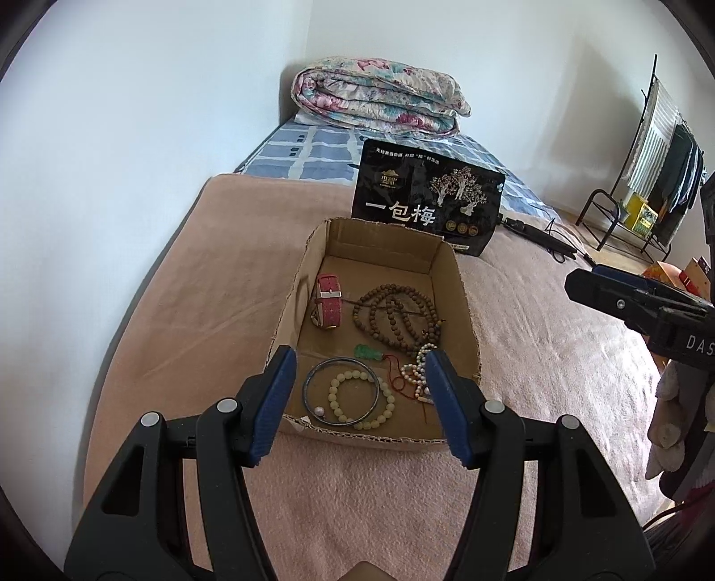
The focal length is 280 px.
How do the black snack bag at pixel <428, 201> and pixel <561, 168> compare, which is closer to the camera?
black snack bag at pixel <428, 201>
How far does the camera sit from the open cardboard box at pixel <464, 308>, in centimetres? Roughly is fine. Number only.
27
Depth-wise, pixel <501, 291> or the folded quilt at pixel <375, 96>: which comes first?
pixel <501, 291>
